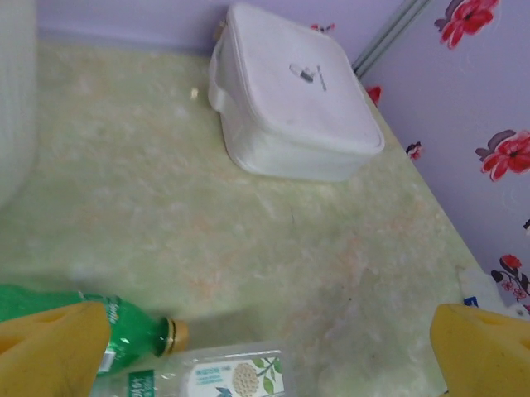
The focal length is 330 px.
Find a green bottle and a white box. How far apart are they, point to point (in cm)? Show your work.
Green bottle: pixel (138, 335), depth ≈ 25.4 cm
White box: pixel (286, 91), depth ≈ 43.0 cm
Difference in the image plane ≈ 28.0 cm
Depth difference = 43.0 − 25.4 = 17.6 cm
Straight-line distance = √(difference in the image plane² + depth difference²) = √(28.0² + 17.6²) = 33.1 cm
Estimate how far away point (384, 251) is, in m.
0.500
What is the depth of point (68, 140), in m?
0.355
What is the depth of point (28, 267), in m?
0.280
